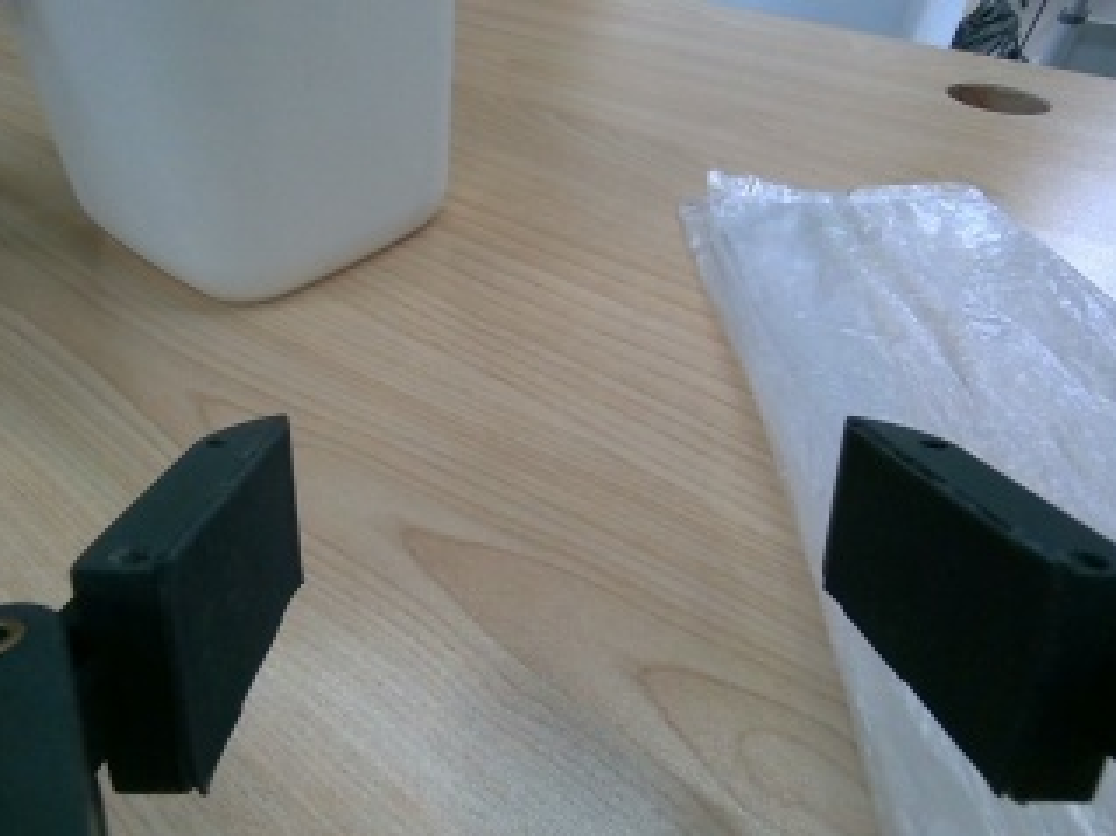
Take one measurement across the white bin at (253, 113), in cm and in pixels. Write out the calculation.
Physical size ≈ 11.9 cm
Opposite edges: (61, 150), (446, 150)
Size in pixels = 446 − 61 = 385 px
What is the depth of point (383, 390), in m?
0.199
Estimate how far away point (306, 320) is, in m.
0.223
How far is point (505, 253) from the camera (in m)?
0.257
